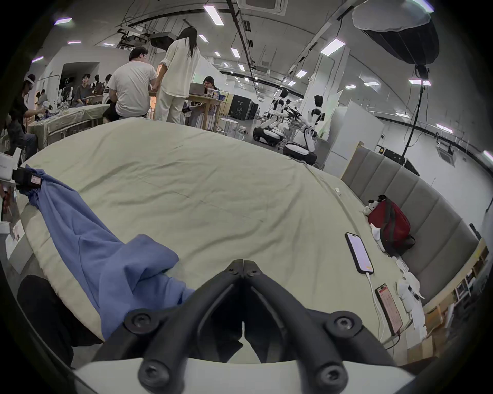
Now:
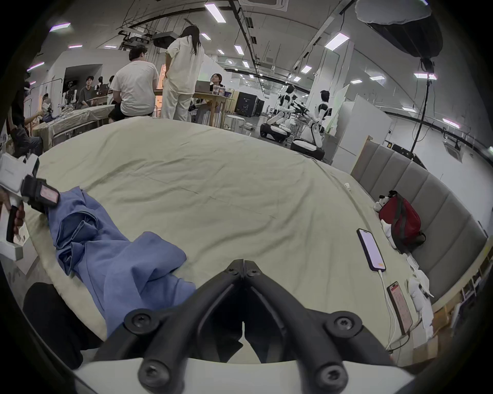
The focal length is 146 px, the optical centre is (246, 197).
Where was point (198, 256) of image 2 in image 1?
[189, 258]
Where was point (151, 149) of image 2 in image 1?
[144, 152]
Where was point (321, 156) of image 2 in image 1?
[313, 160]
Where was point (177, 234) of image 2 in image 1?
[169, 237]
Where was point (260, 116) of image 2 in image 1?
[254, 119]
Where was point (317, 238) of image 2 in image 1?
[305, 241]
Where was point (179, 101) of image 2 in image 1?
[173, 104]
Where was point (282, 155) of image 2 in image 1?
[274, 160]
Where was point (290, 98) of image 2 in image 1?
[284, 102]
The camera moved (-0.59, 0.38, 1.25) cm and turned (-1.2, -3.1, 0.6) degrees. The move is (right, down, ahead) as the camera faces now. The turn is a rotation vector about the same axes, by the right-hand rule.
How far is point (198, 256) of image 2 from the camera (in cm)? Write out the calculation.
Same point in image 1: (189, 258)
Lens distortion: too large to triangulate
Depth ≈ 21.0 cm
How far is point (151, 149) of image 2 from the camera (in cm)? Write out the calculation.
Same point in image 1: (144, 152)
Lens distortion: too large to triangulate
Depth ≈ 46.2 cm
